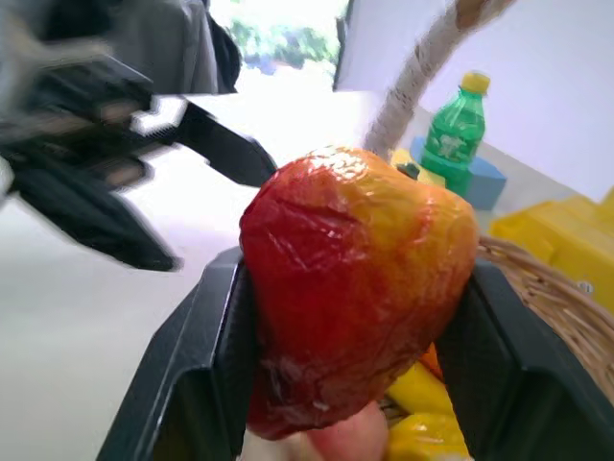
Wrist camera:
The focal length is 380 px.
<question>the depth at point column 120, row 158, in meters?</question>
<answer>approx. 0.179 meters</answer>
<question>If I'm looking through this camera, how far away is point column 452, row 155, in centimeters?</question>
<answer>approx. 46.5 centimeters</answer>
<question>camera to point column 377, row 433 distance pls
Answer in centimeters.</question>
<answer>approx. 19.5 centimeters</answer>
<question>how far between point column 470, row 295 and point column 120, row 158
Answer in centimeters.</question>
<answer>approx. 16.7 centimeters</answer>
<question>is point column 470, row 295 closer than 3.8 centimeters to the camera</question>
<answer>no</answer>
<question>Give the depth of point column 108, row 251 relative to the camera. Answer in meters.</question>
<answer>approx. 0.134 meters</answer>
